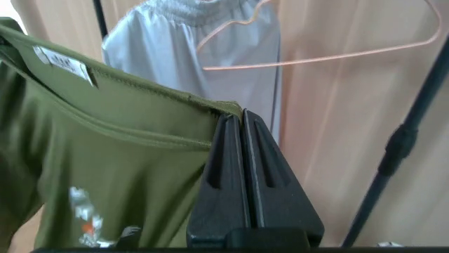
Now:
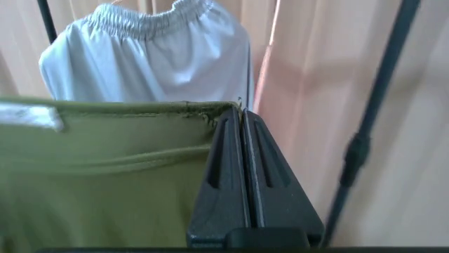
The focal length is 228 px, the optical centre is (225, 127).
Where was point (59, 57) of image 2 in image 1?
[121, 41]
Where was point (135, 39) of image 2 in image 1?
[188, 25]
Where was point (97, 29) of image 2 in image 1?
[158, 15]
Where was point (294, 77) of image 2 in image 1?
[334, 61]
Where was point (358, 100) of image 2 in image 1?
[401, 87]
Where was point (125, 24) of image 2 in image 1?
[181, 11]
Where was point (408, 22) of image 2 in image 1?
out of view
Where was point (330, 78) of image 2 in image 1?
[373, 64]
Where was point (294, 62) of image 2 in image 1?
[335, 46]
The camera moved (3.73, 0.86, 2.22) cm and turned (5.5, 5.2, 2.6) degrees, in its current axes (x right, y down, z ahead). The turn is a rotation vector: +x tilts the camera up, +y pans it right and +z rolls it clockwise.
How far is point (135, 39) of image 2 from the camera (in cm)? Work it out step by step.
Same point in image 1: (188, 25)
Lens distortion: small
Corrected for the turn = (188, 25) rotated by (-5.5, -5.2, -2.6) degrees = (164, 51)
Shift in x = 164 - 135 = 29 px
Pixels from centre = 164 - 225 = -61 px
Depth = (focal length · move right - pixels from centre · move ahead) / shift = (228 · 3.73 - (-61) · 2.22) / 29 = (850.44 - (-135.42)) / 29 = 985.86 / 29 = 34.0 cm
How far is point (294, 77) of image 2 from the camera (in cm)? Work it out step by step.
Same point in image 1: (334, 61)
Lens distortion: small
Corrected for the turn = (334, 61) rotated by (-5.5, -5.2, -2.6) degrees = (305, 82)
Shift in x = 305 - 294 = 11 px
Pixels from centre = 305 - 225 = 80 px
Depth = (focal length · move right - pixels from centre · move ahead) / shift = (228 · 3.73 - 80 · 2.22) / 11 = (850.44 - 177.6) / 11 = 672.84 / 11 = 61.2 cm
